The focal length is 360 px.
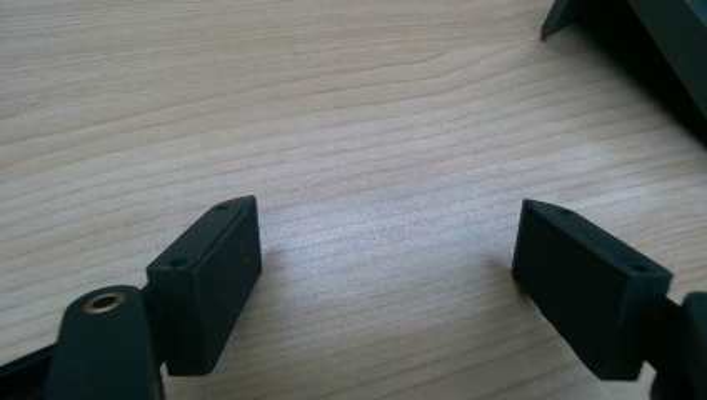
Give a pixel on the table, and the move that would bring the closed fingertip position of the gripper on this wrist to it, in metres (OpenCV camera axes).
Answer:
(334, 107), offset (-0.017, -0.043, 0.025)

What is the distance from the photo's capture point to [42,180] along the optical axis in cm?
12.2

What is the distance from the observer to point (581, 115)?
5.45 inches

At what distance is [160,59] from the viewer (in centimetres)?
14.9

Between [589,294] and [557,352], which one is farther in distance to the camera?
[557,352]

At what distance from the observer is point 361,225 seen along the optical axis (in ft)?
0.38

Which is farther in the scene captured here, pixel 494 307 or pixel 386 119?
pixel 386 119

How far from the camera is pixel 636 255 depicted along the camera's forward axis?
0.208 feet

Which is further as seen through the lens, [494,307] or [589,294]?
[494,307]

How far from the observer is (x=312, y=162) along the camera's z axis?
12.7cm

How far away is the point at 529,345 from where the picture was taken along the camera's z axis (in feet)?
0.33

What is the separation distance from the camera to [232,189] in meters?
0.12

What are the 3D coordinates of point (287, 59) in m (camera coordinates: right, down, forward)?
(-0.027, -0.059, 0.150)

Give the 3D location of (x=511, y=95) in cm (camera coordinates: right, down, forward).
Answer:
(6.2, -4.1, 14.3)

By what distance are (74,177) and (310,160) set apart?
8.1 cm

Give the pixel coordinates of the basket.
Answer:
[674, 30]

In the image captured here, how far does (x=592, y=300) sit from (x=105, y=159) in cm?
14.8

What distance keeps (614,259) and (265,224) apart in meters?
0.09

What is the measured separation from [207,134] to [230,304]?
0.08 m
